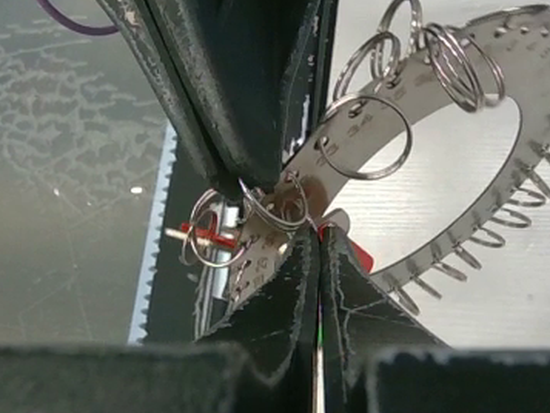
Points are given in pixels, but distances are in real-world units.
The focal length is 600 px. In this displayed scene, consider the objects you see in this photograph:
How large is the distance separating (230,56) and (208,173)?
0.026 meters

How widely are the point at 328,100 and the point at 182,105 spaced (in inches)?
13.42

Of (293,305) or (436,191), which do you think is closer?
(293,305)

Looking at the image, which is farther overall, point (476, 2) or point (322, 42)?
point (322, 42)

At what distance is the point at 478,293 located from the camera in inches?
14.84

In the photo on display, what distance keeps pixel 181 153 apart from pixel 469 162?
0.233 meters

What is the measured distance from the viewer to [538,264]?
365mm

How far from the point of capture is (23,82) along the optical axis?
0.605 metres

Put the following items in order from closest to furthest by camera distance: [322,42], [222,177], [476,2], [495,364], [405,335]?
[495,364]
[405,335]
[222,177]
[476,2]
[322,42]

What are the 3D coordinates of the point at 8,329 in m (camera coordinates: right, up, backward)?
(-0.223, -0.102, -0.532)

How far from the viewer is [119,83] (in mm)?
550

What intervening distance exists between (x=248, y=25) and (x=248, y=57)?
1.0cm

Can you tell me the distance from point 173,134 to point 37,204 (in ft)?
0.478

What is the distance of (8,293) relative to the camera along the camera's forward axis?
1.779ft

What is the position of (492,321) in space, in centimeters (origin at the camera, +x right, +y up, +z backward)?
(13.6, -7.2, -36.9)

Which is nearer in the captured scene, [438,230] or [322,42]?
[438,230]

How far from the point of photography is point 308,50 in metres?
0.476

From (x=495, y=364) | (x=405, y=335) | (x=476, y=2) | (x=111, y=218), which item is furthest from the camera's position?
(x=111, y=218)

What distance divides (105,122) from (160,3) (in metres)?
0.439

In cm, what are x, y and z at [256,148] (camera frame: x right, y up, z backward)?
(-0.4, 1.2, -12.9)

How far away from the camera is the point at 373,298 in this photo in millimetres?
98

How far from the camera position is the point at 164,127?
0.516 metres

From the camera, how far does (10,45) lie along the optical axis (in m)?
0.629
